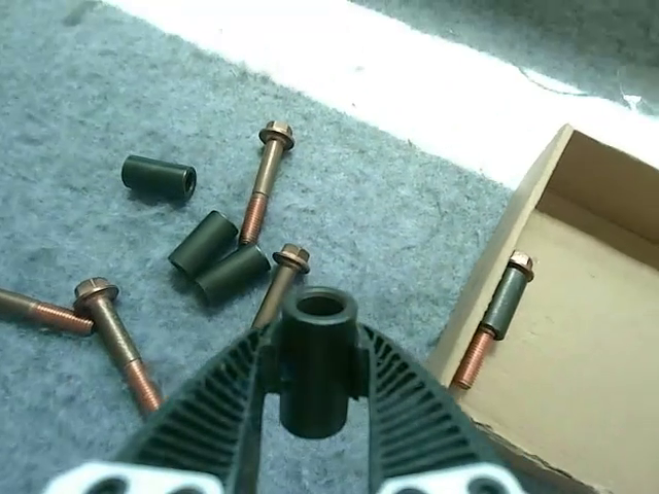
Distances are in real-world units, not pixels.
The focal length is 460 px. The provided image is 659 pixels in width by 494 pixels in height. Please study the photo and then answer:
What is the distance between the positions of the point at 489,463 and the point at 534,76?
302mm

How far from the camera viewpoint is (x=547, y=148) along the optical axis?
0.25 meters

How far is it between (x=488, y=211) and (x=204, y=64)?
7.89 inches

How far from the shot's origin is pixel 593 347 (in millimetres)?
241

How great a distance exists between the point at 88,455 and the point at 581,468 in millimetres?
224

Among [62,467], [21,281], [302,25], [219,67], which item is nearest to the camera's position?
[62,467]

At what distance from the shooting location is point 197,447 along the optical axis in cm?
8.2

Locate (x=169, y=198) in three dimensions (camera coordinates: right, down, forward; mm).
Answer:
(-96, -27, 258)

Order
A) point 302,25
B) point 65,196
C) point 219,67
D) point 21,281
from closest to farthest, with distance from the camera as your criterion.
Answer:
point 21,281 < point 65,196 < point 219,67 < point 302,25

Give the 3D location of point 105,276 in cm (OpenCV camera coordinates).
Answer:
(-12.0, 1.5, 23.8)

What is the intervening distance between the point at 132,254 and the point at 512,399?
20.6cm

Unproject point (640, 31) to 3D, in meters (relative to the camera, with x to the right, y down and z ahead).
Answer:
(0.221, -0.160, 0.342)

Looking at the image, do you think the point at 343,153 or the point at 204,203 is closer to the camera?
the point at 204,203

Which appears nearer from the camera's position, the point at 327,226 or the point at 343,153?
the point at 327,226

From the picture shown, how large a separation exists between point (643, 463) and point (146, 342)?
0.24 m

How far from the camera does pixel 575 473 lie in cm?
17.0

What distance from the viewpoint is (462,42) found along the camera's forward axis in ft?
1.06

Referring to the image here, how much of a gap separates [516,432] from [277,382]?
0.15 meters

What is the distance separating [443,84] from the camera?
1.008 feet

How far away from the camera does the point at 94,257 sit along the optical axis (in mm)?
241

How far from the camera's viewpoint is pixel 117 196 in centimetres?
25.7

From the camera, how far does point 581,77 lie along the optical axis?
1.047 feet

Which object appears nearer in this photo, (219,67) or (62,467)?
(62,467)
